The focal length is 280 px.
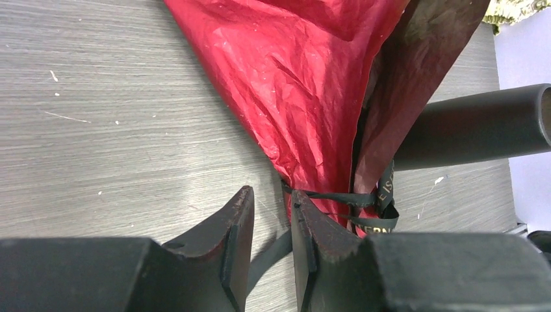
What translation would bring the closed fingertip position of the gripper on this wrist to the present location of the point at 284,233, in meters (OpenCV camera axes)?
(0.014, 0.079, 0.213)

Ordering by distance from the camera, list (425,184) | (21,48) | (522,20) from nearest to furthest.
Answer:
(21,48) < (425,184) < (522,20)

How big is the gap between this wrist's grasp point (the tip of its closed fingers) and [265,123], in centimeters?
17.9

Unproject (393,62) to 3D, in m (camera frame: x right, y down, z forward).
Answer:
(0.116, -0.094, 0.275)

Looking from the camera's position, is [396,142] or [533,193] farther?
[533,193]

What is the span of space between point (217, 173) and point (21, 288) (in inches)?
12.04

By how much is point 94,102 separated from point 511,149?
1.426ft

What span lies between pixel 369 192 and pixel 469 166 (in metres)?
0.42

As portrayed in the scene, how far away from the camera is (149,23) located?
30.7cm

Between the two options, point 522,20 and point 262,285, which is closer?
point 262,285

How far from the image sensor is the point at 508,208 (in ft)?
2.13

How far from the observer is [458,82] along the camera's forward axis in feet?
1.92

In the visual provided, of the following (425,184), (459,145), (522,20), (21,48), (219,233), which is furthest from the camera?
(522,20)

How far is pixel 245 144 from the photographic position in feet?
1.15

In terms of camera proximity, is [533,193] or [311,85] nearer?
[311,85]

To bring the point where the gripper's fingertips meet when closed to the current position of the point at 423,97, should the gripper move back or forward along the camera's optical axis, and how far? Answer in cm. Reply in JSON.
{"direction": "forward", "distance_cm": 8.8}

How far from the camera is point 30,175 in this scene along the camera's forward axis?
0.827 ft

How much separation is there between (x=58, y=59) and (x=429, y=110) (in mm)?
421

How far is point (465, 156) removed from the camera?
1.095 ft

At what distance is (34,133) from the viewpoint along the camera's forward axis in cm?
25.5

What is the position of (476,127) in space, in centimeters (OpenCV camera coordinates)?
(22.3, -3.3, 30.8)

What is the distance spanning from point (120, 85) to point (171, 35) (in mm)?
81

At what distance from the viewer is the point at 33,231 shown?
0.822ft

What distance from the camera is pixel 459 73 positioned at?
586mm

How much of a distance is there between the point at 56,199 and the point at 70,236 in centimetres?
3.7

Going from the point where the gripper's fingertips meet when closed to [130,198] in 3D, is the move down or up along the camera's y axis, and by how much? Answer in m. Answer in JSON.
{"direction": "down", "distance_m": 0.024}

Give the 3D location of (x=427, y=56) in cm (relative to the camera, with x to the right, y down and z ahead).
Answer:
(12.9, -8.6, 23.6)
